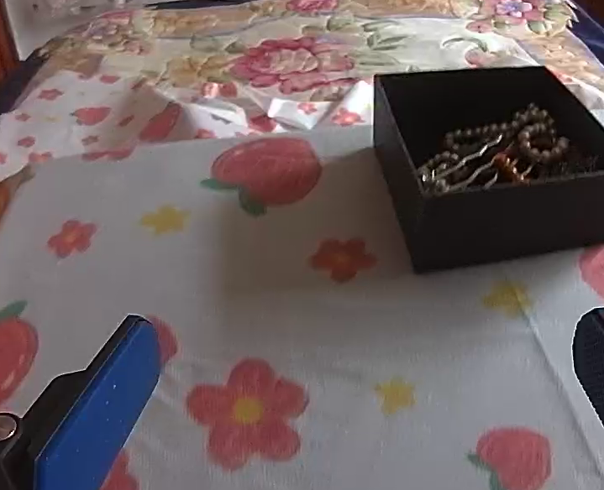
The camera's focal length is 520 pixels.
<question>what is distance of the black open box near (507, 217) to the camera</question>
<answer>Somewhere near 252 millimeters.</answer>
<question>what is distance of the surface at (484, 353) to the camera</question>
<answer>Somewhere near 239 millimeters.</answer>
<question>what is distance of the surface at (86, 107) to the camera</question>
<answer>Somewhere near 922 millimeters.</answer>
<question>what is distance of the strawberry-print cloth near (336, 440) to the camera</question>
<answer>Somewhere near 217 millimeters.</answer>
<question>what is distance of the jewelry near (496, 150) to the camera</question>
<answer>Somewhere near 307 millimeters.</answer>
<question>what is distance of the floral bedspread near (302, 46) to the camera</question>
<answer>Somewhere near 1162 millimeters.</answer>
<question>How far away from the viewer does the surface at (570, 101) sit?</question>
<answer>Looks like 297 millimeters.</answer>
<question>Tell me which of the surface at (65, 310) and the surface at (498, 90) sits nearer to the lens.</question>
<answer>The surface at (65, 310) is closer.</answer>
